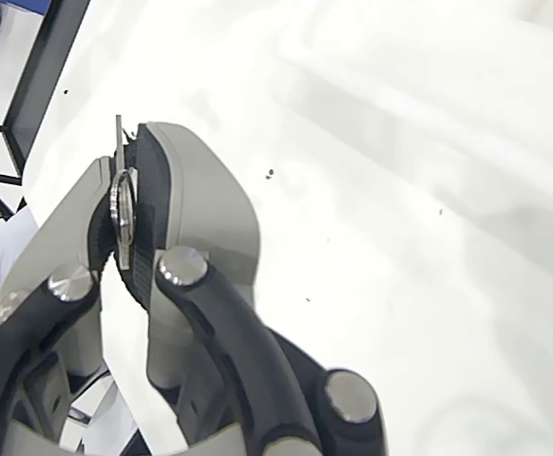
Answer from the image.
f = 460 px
- Tell me which of the key at <120, 206> and the spot at <349, 152> is more distant from the lens.
- The spot at <349, 152> is the farther one.
- Tell me which of the spot at <255, 441> and the spot at <89, 74> is more distant from the lens.
- The spot at <89, 74> is the farther one.
- Tell me which of the spot at <332, 49> and the spot at <85, 129> is more distant from the lens.
- The spot at <85, 129> is the farther one.
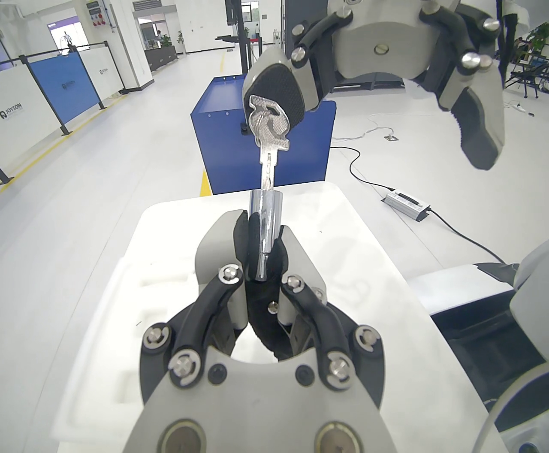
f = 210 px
- Tell me which of the key at <271, 128> and the lock at <266, 227> is more distant from the lens.
- The key is the farther one.
- Tell me which of the spot at <407, 23> and the spot at <346, 151> is more distant from the lens.
- The spot at <346, 151> is the farther one.
- Tell me which of the spot at <361, 200> and the spot at <476, 113> is more distant from the lens.
- The spot at <361, 200> is the farther one.
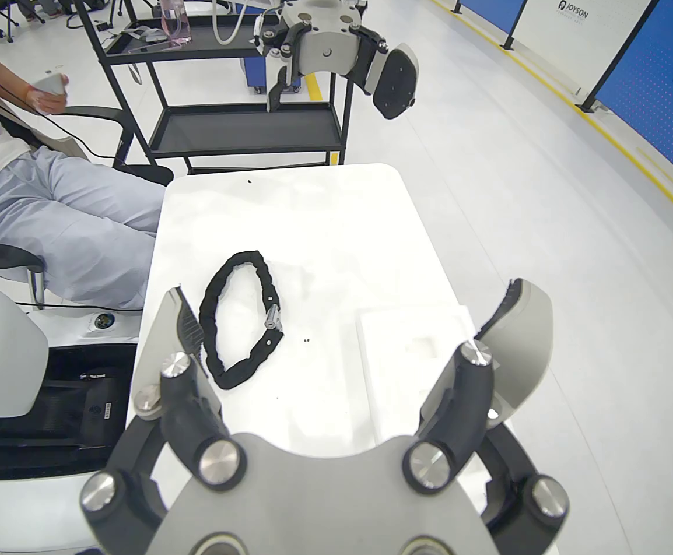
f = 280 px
- Tell me which of the spot at <392, 18> and the spot at <159, 66> is more distant from the lens.
- The spot at <392, 18> is the farther one.
- Tell me which of the spot at <169, 197> and the spot at <482, 317> is more distant from the lens.
- The spot at <482, 317> is the farther one.
- Tell me which of the spot at <70, 179> and the spot at <164, 31> is more distant from the lens.
- The spot at <164, 31> is the farther one.
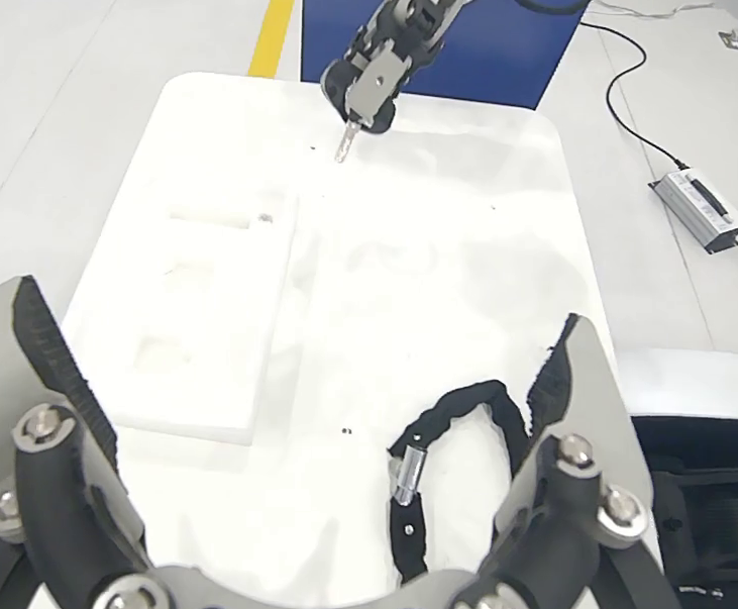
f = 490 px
- Tell me which of the blue cabinet at <492, 45> and the power brick at <702, 211> is more distant from the lens.
- The power brick is the farther one.
- Tell me which of the spot at <61, 33> and the spot at <74, 483> is more distant from the lens.
- The spot at <61, 33> is the farther one.
- Tell me which of the spot at <713, 124> and the spot at <480, 332> is more distant from the lens.
- The spot at <713, 124> is the farther one.
